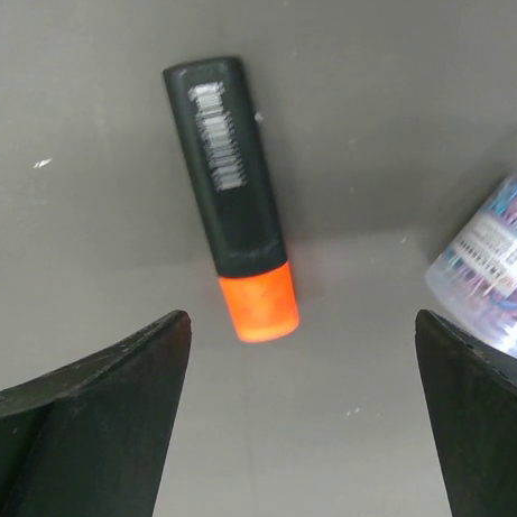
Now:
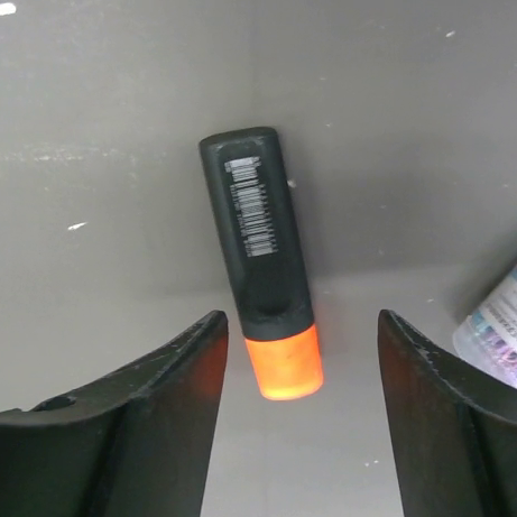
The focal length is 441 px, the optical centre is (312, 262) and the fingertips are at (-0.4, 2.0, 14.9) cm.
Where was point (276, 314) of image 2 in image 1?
[248, 250]
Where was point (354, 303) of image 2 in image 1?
[328, 244]
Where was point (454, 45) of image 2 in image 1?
out of view
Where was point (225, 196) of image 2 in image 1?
[191, 126]
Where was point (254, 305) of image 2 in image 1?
[225, 241]
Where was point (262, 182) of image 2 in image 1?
[227, 109]
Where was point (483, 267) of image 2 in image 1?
[454, 205]
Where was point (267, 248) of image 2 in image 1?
[236, 180]
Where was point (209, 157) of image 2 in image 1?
[172, 84]
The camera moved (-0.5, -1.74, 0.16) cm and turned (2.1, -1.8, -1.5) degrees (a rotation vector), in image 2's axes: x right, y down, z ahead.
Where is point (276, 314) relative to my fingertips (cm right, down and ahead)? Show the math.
In image 1: (248, 250)
Lens distortion: small
Without the rotation = (248, 250) rotated by (-2.1, 1.8, 1.5) degrees = (262, 265)
Disparity in y = 265 - 314 = -49 px
Pixels from centre = 265 - 262 = 3 px
Depth = (focal length * move down - pixels from centre * move ahead) / disparity = (441 * (-1.74) - 3 * 0.16) / (-49) = (-767.34 - 0.48) / (-49) = -767.82 / (-49) = 15.7 cm
Right of the camera = (x - centre x) * depth / focal length = (276 - 312) * 15.7 / 441 = -1.3 cm
Down from the camera = (y - centre y) * depth / focal length = (314 - 262) * 15.7 / 441 = 1.9 cm
From the fingertips = (right, down, depth) - fingertips = (-1.3, 1.9, 15.7) - (-0.4, 2.0, 14.9) = (-0.9, -0.1, 0.8) cm
Between the fingers? maybe
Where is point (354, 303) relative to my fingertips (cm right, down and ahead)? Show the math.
In image 1: (328, 244)
Lens distortion: small
Without the rotation = (328, 244) rotated by (-2.1, 1.8, 1.5) degrees = (342, 261)
Disparity in y = 261 - 303 = -42 px
Pixels from centre = 261 - 262 = -1 px
Depth = (focal length * move down - pixels from centre * move ahead) / disparity = (441 * (-1.74) - (-1) * 0.16) / (-42) = (-767.34 - (-0.16)) / (-42) = -767.18 / (-42) = 18.3 cm
Right of the camera = (x - centre x) * depth / focal length = (354 - 312) * 18.3 / 441 = 1.7 cm
Down from the camera = (y - centre y) * depth / focal length = (303 - 262) * 18.3 / 441 = 1.7 cm
From the fingertips = (right, down, depth) - fingertips = (1.7, 1.7, 18.3) - (-0.4, 2.0, 14.9) = (2.1, -0.3, 3.4) cm
Between the fingers? no
